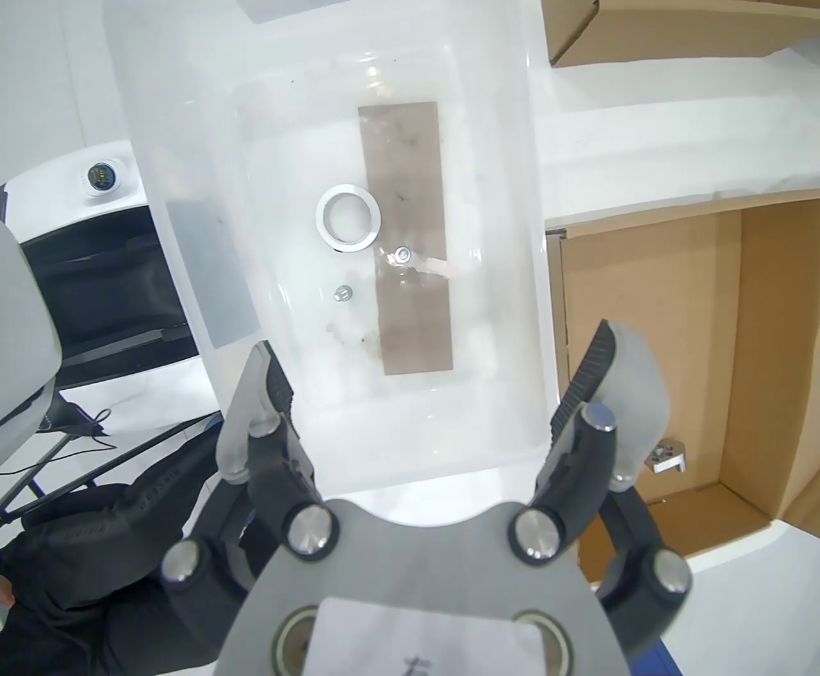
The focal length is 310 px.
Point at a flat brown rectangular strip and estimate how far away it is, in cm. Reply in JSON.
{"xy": [404, 161], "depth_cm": 23.6}
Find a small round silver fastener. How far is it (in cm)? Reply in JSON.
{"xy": [401, 255], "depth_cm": 25.2}
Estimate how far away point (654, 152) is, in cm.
24.7
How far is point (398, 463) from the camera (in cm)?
29.9
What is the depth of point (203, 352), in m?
0.162
